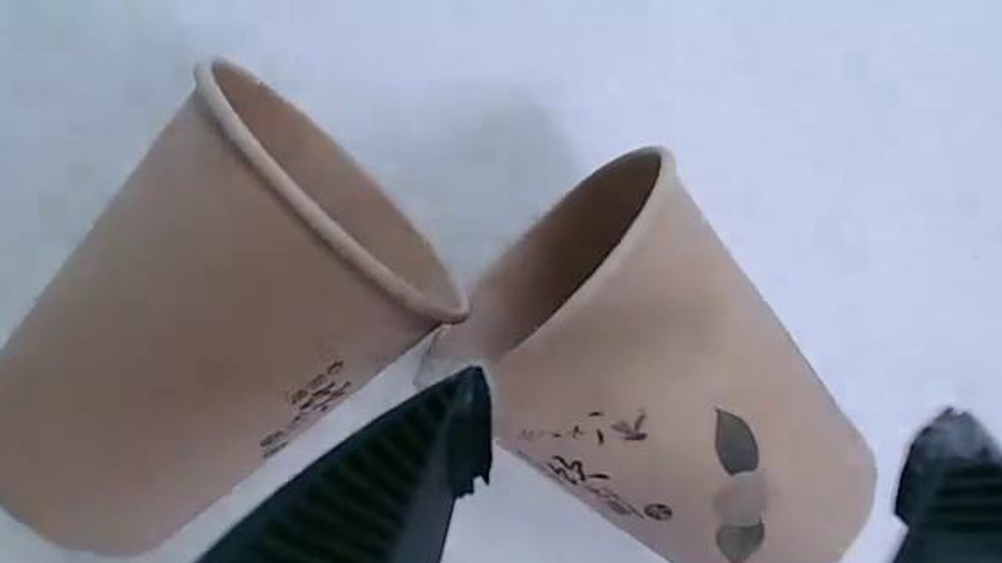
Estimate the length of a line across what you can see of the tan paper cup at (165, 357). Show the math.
True span ≈ 10.3 cm
Edge pixels: (10, 512), (356, 167)
Span in pixels = √((356 − 10)² + (512 − 167)²) = 489 px
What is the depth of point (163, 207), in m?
0.139
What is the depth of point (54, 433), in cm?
14.8
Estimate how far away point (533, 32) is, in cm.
20.5
